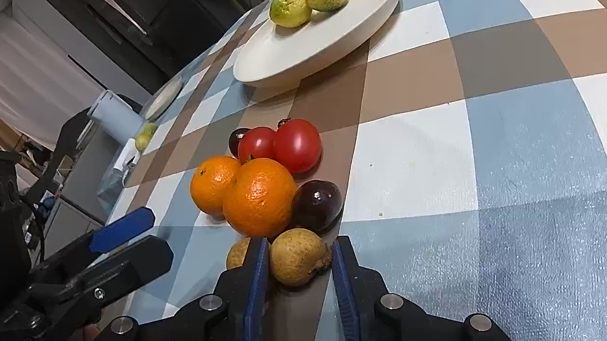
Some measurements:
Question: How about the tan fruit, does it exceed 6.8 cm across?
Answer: no

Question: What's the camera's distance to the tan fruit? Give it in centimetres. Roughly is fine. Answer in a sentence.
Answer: The estimated depth of the tan fruit from the camera is 12 cm.

